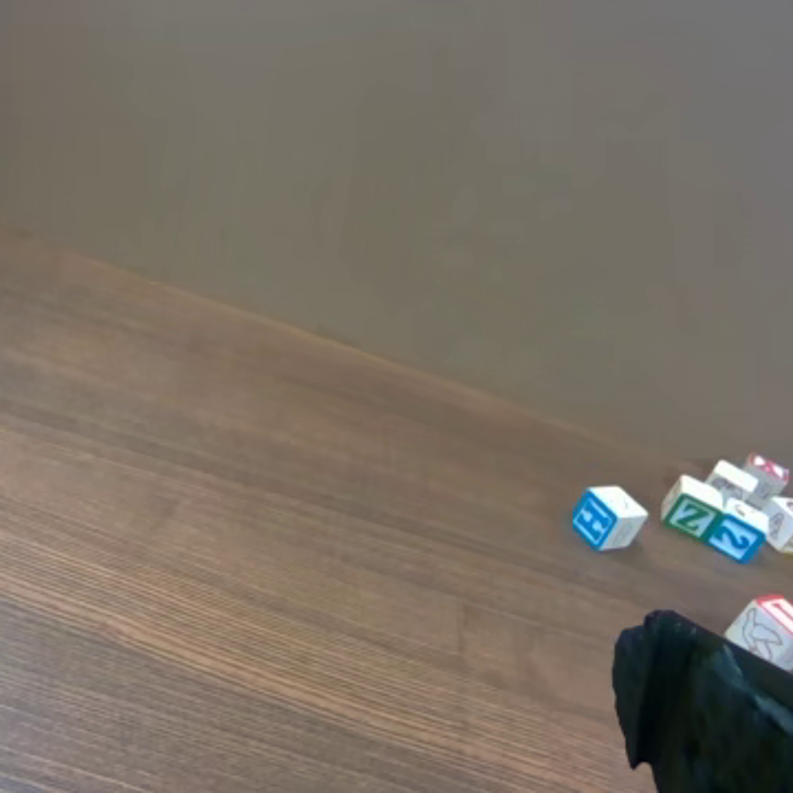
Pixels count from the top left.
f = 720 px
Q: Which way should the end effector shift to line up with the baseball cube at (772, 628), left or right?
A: The answer is right.
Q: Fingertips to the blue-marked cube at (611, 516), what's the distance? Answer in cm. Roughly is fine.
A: My estimate: 42 cm.
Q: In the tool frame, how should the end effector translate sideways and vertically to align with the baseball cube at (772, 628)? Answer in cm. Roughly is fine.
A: Go 27 cm right and 22 cm down.
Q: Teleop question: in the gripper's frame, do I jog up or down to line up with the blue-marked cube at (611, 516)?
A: It's down in the gripper's frame.
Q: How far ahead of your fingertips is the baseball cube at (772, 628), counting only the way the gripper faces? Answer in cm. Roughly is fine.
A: 23 cm ahead.
